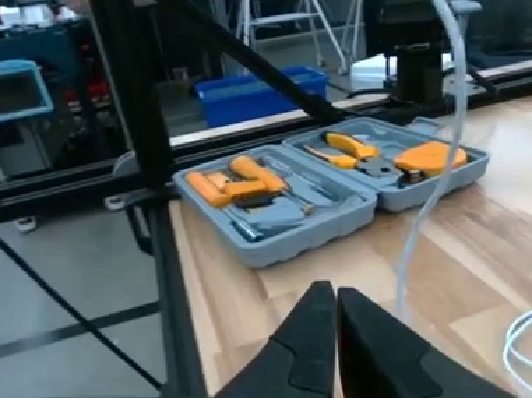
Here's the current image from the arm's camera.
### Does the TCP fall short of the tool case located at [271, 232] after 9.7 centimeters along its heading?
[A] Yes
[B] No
A

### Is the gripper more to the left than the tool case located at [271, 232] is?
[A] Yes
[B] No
B

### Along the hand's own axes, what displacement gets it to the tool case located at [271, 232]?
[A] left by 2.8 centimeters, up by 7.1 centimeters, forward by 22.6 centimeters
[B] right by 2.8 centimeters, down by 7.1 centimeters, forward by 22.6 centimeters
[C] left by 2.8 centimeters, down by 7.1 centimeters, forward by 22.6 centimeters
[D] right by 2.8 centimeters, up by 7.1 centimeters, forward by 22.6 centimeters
C

